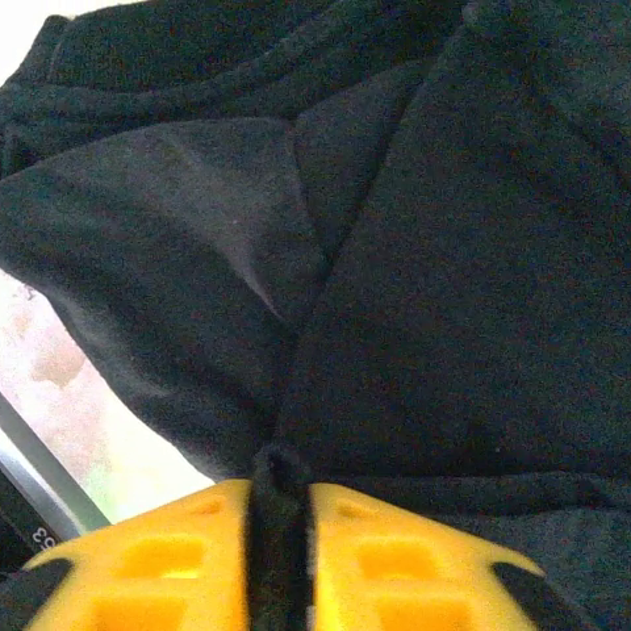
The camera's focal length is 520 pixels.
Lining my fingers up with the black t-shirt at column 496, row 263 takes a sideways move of 2.0 inches to the right.
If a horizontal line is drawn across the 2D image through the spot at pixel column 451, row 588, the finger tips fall above it.
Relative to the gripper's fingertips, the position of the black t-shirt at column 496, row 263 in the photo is higher.
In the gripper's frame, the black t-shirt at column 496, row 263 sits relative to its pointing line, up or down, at 1.2 inches up.
